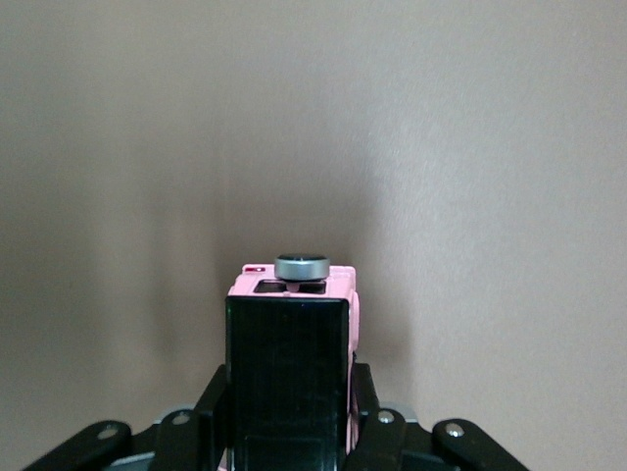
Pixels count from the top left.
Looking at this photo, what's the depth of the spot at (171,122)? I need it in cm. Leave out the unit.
17

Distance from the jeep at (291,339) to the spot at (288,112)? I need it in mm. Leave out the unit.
102

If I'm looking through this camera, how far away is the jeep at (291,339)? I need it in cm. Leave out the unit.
12

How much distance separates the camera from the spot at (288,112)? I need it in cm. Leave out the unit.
17

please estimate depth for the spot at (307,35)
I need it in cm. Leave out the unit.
17

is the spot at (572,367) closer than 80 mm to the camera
no

